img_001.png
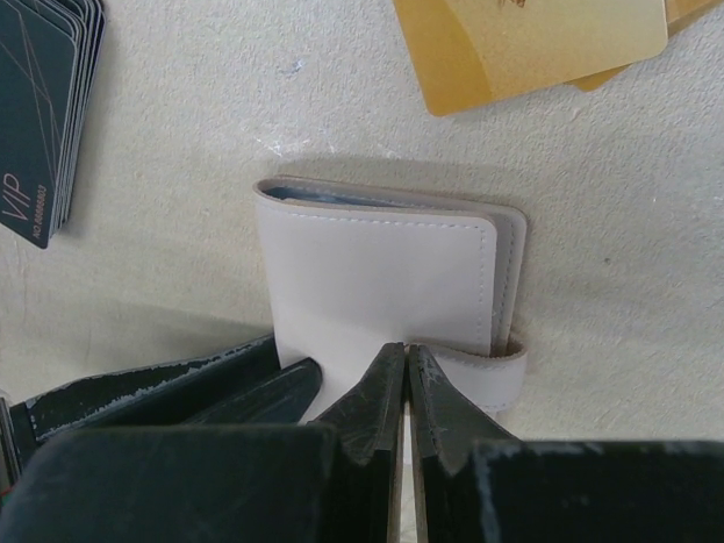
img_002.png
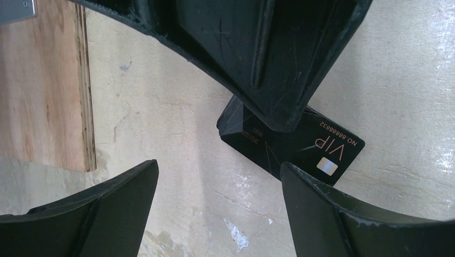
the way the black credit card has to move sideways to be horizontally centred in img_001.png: right.
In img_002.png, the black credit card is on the right.
